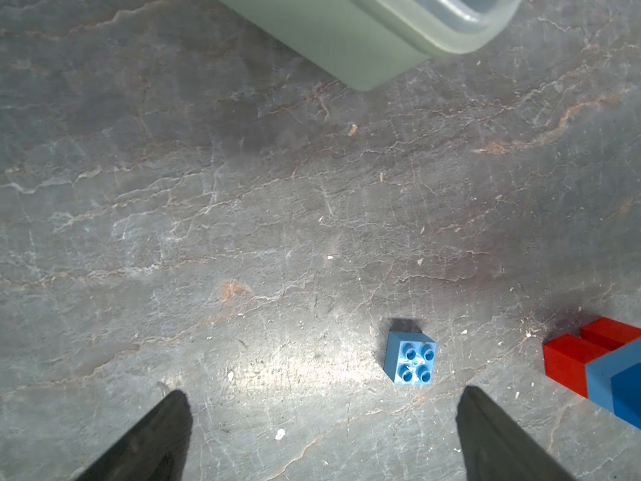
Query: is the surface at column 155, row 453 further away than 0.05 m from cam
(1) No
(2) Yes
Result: (2) Yes
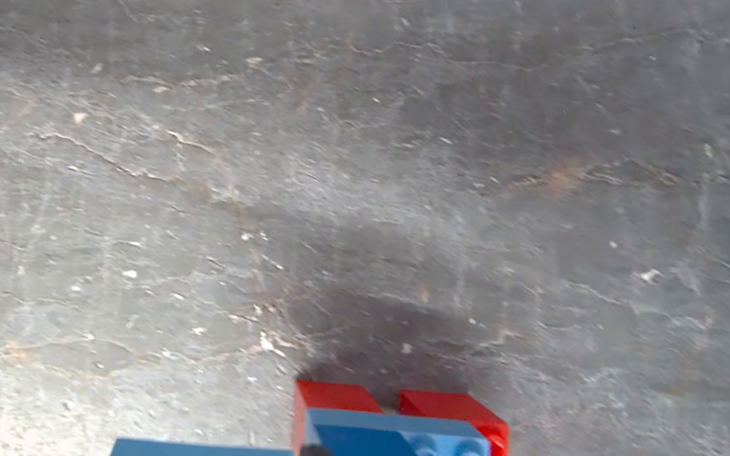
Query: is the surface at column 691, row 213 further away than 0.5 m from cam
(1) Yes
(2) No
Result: (2) No
